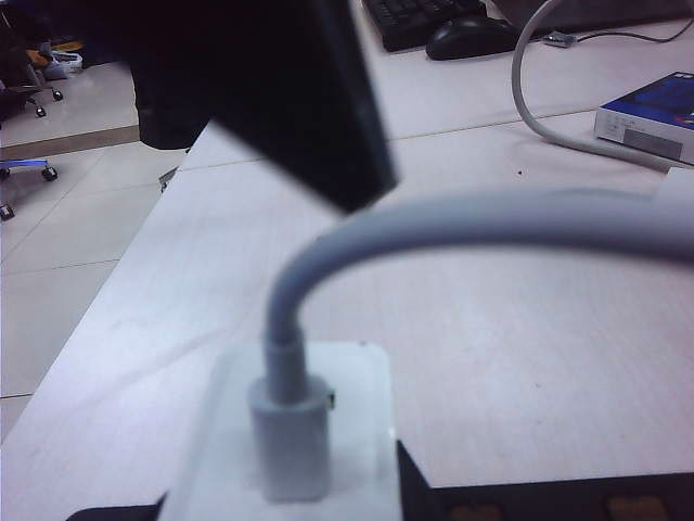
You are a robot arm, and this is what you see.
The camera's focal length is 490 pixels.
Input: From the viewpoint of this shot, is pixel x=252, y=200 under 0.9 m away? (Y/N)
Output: Y
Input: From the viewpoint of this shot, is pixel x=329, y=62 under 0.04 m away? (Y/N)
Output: N
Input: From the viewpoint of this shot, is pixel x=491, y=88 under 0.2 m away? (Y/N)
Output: N
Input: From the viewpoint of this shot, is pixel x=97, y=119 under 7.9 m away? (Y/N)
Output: Y
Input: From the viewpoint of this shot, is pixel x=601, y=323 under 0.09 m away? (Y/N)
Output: N
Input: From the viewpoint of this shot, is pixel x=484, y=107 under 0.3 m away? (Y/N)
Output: N
